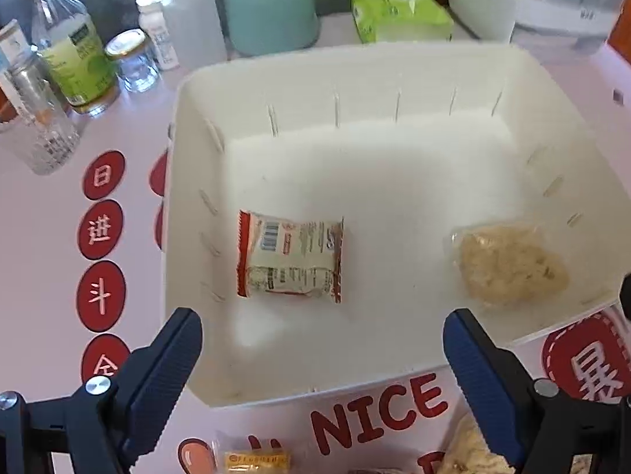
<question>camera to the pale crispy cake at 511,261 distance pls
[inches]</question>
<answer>Roughly 8.9 inches from the viewpoint.</answer>
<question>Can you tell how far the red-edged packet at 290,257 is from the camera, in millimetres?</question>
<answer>It's about 253 millimetres away.</answer>
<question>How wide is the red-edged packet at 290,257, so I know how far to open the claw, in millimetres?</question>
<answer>About 75 millimetres, judging by the image.</answer>
